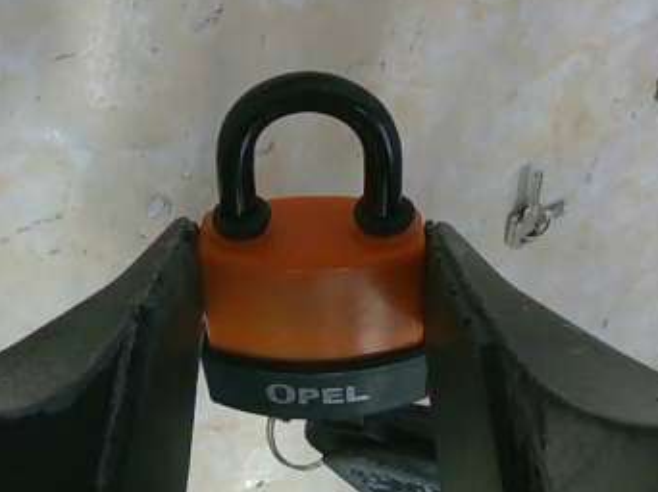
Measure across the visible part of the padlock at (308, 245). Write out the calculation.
Real span: about 4.0 cm
Edges: (198, 247), (424, 244)
Span in the image = sqrt((424 - 198)^2 + (247 - 244)^2) = 226 px
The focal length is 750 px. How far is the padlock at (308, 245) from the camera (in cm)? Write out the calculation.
Depth = focal length * real span / span in the image = 750 * 4.0 / 226 = 13.3 cm
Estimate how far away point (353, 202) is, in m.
0.14
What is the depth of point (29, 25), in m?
0.21
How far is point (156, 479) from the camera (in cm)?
9.8
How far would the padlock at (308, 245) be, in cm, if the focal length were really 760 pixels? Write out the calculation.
Depth = focal length * real span / span in the image = 760 * 4.0 / 226 = 13.5 cm
